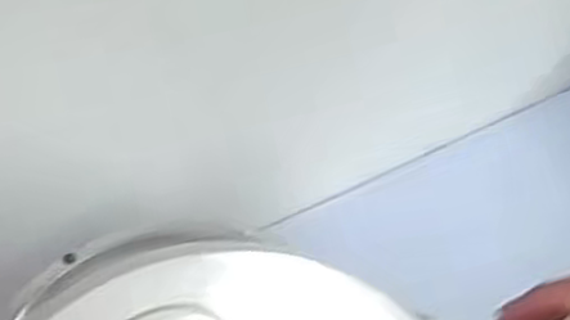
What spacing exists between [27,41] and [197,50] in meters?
0.141

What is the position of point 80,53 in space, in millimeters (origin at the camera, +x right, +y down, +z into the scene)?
(-173, -91, 816)

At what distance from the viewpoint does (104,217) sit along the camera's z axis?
84.2cm

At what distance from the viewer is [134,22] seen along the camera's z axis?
825 mm

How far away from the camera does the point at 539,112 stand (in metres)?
0.818

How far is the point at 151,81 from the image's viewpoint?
2.736 ft

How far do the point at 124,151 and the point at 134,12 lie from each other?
122 millimetres

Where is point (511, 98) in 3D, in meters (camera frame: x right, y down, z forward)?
(0.206, -0.056, 0.821)

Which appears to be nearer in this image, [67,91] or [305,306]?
[305,306]

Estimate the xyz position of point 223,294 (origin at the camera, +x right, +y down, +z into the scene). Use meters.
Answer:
(-0.022, 0.050, 0.348)

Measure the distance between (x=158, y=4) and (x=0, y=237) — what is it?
24.3cm

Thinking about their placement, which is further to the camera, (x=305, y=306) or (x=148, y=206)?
(x=148, y=206)

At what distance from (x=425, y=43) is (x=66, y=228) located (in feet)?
1.173

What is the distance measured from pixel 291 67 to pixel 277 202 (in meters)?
0.124

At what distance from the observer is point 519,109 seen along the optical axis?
2.697ft

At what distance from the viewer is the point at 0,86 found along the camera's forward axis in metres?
0.810

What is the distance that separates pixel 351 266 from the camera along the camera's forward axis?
85.3 cm

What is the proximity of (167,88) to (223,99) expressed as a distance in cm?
4.9

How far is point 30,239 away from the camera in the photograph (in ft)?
2.746

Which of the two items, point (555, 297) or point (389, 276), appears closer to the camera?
point (555, 297)

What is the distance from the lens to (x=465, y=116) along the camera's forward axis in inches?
32.83
